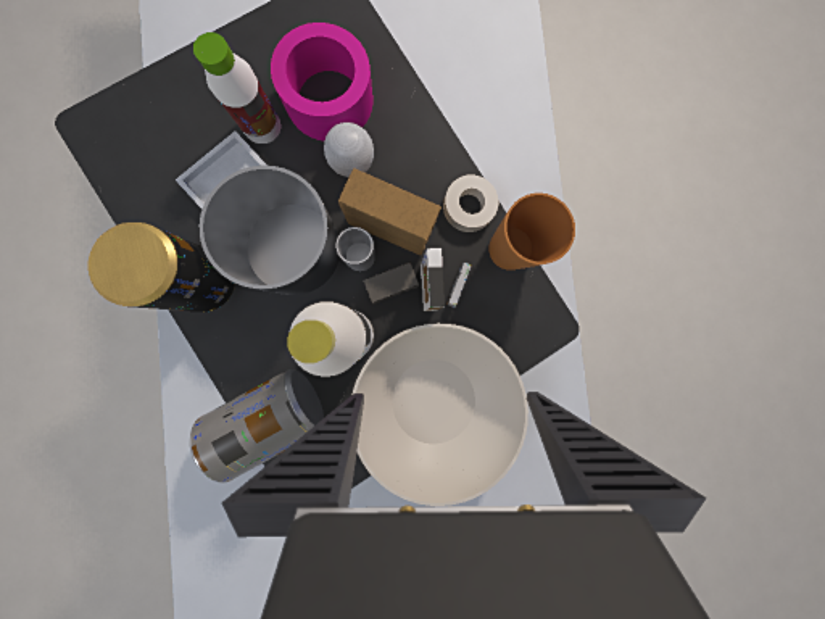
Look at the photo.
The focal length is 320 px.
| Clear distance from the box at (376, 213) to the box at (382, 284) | 1.7 cm |
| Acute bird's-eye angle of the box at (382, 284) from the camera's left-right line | 22° |
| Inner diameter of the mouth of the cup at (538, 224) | 6.8 cm |
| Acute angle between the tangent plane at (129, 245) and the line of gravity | 90° |
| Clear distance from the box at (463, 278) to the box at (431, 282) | 1.5 cm |
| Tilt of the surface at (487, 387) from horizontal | 39° |
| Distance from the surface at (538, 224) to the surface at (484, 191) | 7.7 cm |
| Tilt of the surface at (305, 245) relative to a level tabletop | 0° |
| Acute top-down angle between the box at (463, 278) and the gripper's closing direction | 68° |
